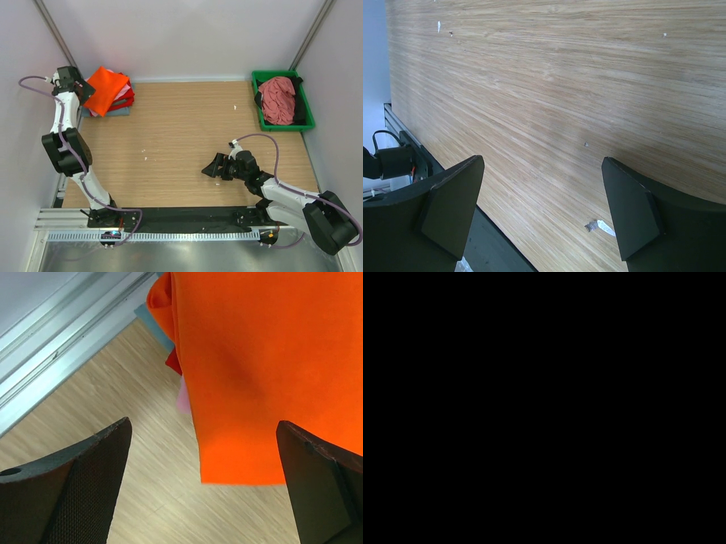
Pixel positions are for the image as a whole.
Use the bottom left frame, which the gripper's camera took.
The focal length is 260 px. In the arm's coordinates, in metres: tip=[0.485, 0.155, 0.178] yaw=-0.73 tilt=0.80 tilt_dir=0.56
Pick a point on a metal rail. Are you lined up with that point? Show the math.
Metal rail: at (60, 346)
Where the gripper would land if lowered vertically: (182, 406)
Offset right in the image: about -0.112 m
Offset up in the image: about 0.054 m
Image right, in the arm's axes = (cos(yaw), sin(yaw)) = (cos(-0.73), sin(-0.73)) = (0.745, -0.667)
Image up, in the arm's axes = (-sin(yaw), cos(yaw)) = (0.667, 0.745)
Move = offset right * image right + offset up * image up = -0.112 * (0.745, -0.667) + 0.054 * (0.667, 0.745) = (-0.047, 0.115) m
Target = tip + move = (0.485, 0.155) + (-0.047, 0.115) = (0.438, 0.270) m
Distance to move = sqrt((-0.047)^2 + 0.115^2) = 0.124 m
Lined up (within 0.02 m)? 0.124 >= 0.02, so no
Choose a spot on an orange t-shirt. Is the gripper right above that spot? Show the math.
Orange t-shirt: at (297, 346)
Where the gripper would land if lowered vertically: (182, 406)
Offset right in the image: about 0.071 m
Offset up in the image: about 0.048 m
Image right, in the arm's axes = (cos(yaw), sin(yaw)) = (cos(-0.73), sin(-0.73)) = (0.745, -0.667)
Image up, in the arm's axes = (-sin(yaw), cos(yaw)) = (0.667, 0.745)
Move = offset right * image right + offset up * image up = 0.071 * (0.745, -0.667) + 0.048 * (0.667, 0.745) = (0.085, -0.012) m
Target = tip + move = (0.485, 0.155) + (0.085, -0.012) = (0.570, 0.143) m
Distance to move = sqrt(0.085^2 + (-0.012)^2) = 0.086 m
Lined up (within 0.02 m)? 0.086 >= 0.02, so no
